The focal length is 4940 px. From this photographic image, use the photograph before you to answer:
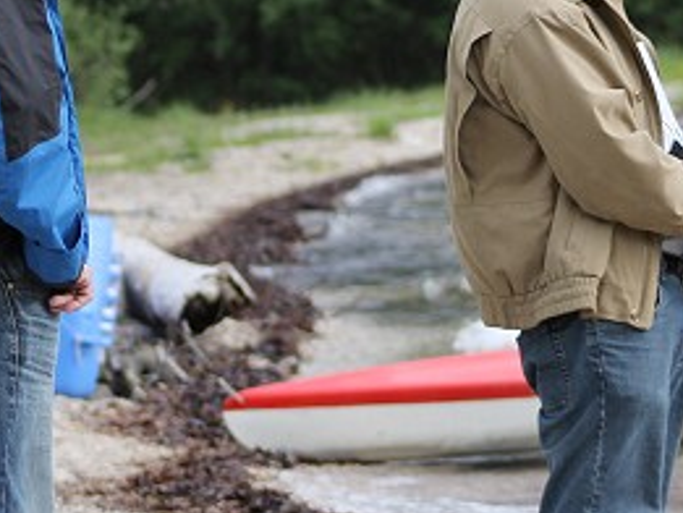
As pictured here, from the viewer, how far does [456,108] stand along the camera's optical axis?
9097 millimetres

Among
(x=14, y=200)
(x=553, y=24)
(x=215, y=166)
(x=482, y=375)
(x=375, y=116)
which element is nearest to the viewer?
(x=14, y=200)

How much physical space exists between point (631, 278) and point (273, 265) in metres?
24.7

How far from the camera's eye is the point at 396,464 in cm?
1998

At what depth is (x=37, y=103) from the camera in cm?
748

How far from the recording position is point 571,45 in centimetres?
887

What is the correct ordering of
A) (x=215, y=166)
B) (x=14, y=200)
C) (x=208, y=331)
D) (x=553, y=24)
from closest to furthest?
(x=14, y=200), (x=553, y=24), (x=208, y=331), (x=215, y=166)

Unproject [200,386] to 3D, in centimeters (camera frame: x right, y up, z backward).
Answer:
(-64, -59, -2253)

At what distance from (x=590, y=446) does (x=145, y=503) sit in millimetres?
8095

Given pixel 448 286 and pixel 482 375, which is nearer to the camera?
pixel 482 375

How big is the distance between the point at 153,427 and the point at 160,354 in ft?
9.48

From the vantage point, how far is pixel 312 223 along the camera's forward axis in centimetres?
3982

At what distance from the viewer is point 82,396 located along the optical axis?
20666 millimetres

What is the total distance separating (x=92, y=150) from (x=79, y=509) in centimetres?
3324

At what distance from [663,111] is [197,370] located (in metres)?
14.3

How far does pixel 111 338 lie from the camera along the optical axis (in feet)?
68.6

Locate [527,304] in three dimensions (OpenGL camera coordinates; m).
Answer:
(0.34, -0.09, -9.00)

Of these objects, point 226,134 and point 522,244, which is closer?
point 522,244

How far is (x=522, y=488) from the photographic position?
19112 mm

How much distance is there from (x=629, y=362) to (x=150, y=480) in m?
9.05

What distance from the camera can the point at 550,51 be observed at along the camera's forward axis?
881cm

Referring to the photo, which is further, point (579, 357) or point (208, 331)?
point (208, 331)

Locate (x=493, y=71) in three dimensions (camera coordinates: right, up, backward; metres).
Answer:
(0.27, 0.33, -8.95)
